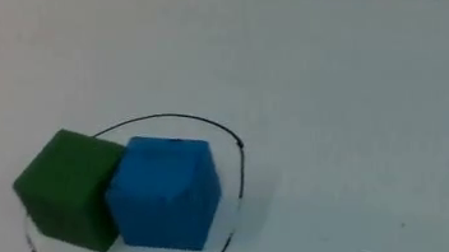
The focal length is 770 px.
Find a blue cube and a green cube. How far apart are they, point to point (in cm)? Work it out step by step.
Blue cube: at (163, 195), depth ~ 45.4 cm
Green cube: at (61, 189), depth ~ 46.8 cm
Gap in the image plane ~ 6.4 cm
Depth gap = 46.8 - 45.4 = 1.4 cm
Total distance = sqrt(gap in the image plane**2 + depth gap**2) = sqrt(6.4**2 + 1.4**2) = 6.6 cm
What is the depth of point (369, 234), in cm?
49.3
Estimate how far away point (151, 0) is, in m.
0.675
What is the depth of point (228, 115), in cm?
57.4
